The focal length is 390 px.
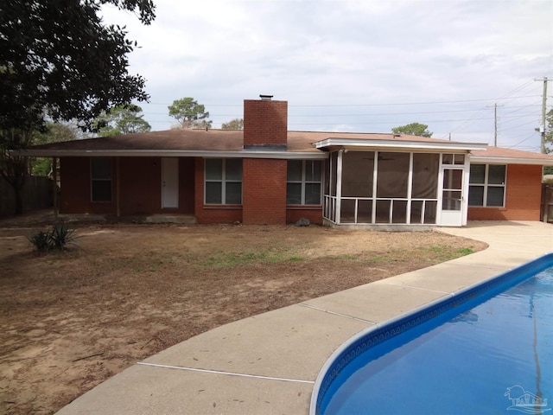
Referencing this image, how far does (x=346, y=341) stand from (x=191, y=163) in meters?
13.0

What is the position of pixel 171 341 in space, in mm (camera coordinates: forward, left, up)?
(4215, 1132, -1440)

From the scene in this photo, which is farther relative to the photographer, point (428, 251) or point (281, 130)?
point (281, 130)

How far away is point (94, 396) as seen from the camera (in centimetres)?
304

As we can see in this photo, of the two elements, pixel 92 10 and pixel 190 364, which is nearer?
pixel 190 364

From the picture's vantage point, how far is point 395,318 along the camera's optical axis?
4.93 metres

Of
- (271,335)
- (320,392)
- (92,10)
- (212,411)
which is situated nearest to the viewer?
(212,411)

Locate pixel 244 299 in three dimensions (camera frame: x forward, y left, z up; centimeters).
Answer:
(575, 46, -135)

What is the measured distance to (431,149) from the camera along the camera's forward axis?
13672mm

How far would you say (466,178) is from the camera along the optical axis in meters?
14.1

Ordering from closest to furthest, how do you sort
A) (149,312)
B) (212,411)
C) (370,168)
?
(212,411)
(149,312)
(370,168)

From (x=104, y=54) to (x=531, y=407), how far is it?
34.7 feet

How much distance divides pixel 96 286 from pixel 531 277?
8785 millimetres

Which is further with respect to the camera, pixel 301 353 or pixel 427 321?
pixel 427 321

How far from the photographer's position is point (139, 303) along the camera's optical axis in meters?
5.52

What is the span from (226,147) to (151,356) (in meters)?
12.2

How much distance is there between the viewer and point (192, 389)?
3.14 meters

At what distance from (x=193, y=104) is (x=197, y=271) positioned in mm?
58482

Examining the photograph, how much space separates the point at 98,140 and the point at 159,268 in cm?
1065

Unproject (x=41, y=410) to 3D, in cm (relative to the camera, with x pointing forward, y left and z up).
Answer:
(290, 175, -150)

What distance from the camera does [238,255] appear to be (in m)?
9.08

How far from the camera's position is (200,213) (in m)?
15.1

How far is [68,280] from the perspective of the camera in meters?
6.68
